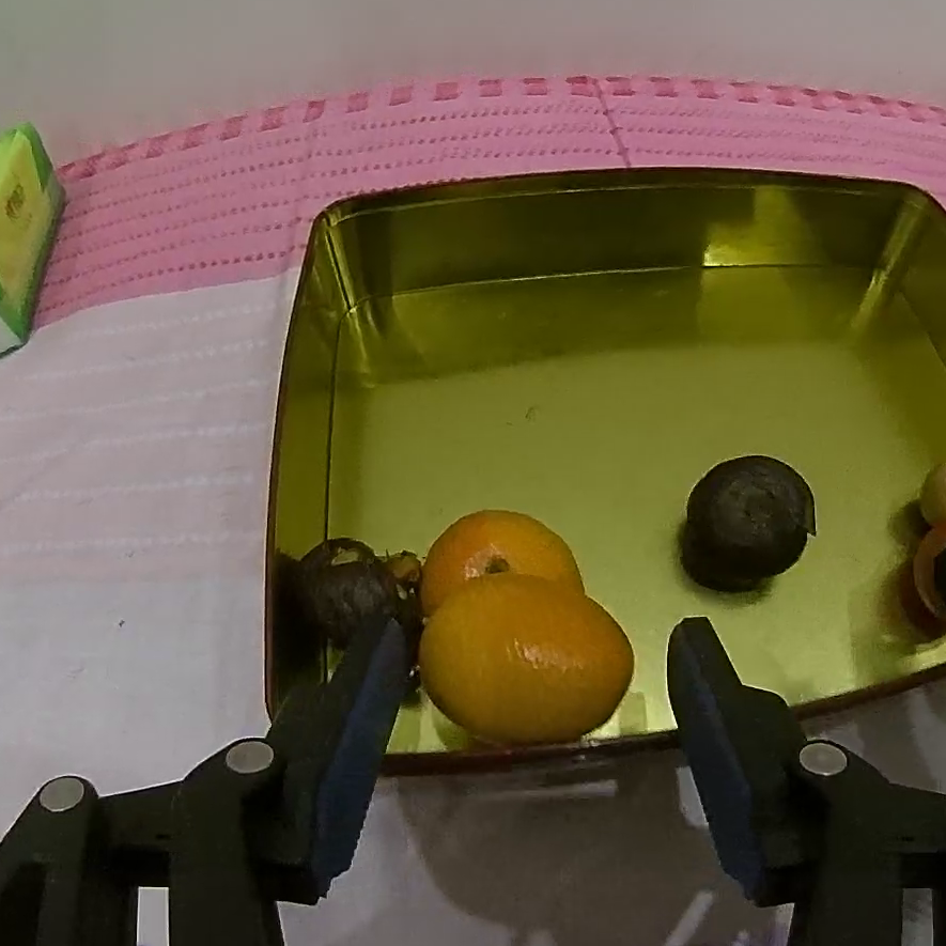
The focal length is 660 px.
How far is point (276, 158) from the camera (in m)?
0.31
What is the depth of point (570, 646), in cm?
11.1
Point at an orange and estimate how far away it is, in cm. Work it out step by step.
Position in the image: (520, 660)
Opposite edges: (441, 606), (607, 717)
Size in the image = sqrt((607 - 441)^2 + (717 - 606)^2) = 200 px
Physical size ≈ 3.6 cm
Distance = focal length * physical size / size in the image = 660 * 3.6 / 200 = 11.9 cm
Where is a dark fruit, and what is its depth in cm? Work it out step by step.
Position in the image: (751, 510)
Opposite edges: (747, 456), (747, 589)
Size in the image = 589 - 456 = 133 px
Physical size ≈ 3.7 cm
Distance = focal length * physical size / size in the image = 660 * 3.7 / 133 = 18.4 cm
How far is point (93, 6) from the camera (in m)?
0.25
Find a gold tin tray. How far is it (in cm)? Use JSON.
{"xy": [549, 346], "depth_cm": 23.1}
